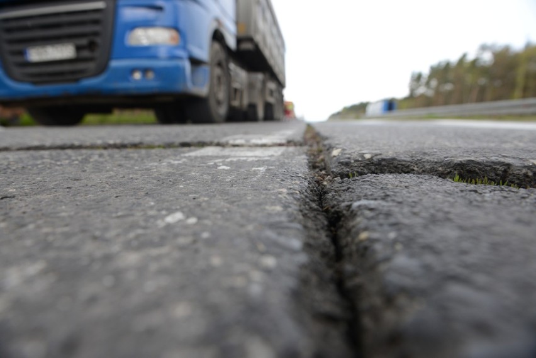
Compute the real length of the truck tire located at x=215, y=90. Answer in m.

1.01 metres

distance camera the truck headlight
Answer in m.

3.56 metres

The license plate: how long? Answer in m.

0.50 metres

